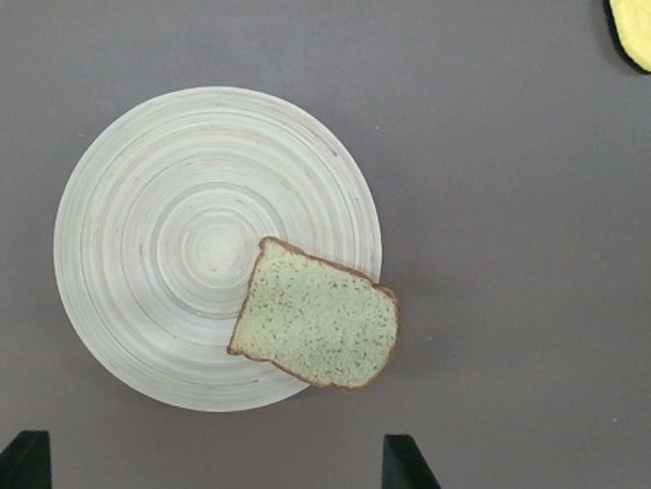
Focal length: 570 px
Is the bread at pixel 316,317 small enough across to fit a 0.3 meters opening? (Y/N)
Y.
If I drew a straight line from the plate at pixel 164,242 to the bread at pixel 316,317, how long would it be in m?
Roughly 0.160 meters.
